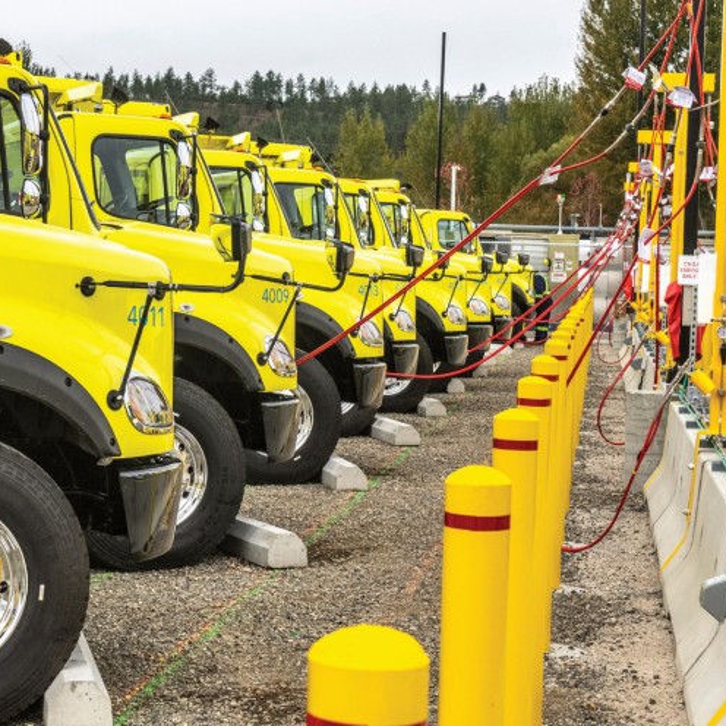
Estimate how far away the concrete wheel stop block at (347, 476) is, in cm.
1149.2
